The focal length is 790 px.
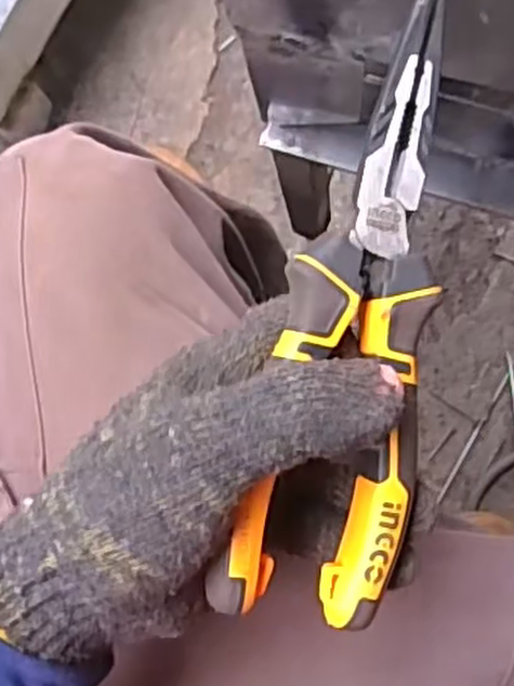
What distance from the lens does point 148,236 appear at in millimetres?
335

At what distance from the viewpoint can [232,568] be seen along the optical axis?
9.39 inches

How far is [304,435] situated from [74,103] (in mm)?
743

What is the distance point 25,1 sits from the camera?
0.735 m

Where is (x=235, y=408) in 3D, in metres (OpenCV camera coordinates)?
(-0.006, 0.019, 0.219)

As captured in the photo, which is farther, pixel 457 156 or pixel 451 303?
pixel 451 303

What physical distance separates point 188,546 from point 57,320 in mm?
138

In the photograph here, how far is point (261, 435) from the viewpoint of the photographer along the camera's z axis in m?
0.216

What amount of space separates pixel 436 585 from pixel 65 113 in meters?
0.692

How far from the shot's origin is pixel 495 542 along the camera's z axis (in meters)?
0.361

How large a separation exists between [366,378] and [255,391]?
3.3 cm

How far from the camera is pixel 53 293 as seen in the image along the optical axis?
32.3 cm

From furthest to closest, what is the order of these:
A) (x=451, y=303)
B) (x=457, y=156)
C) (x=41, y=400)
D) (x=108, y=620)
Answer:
(x=451, y=303) → (x=457, y=156) → (x=41, y=400) → (x=108, y=620)

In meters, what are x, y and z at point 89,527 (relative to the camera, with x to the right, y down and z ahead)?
(-0.049, 0.054, 0.220)

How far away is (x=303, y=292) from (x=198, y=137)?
2.099 feet

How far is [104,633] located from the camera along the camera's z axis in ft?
0.800

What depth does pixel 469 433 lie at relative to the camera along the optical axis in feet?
2.589

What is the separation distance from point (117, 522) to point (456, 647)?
0.201m

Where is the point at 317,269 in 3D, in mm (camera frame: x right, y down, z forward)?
(18, -21, 245)

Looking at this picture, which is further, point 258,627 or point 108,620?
point 258,627

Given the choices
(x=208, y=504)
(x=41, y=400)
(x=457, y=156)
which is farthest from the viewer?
(x=457, y=156)

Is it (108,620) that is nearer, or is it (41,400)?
(108,620)

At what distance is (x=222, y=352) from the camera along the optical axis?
255 millimetres
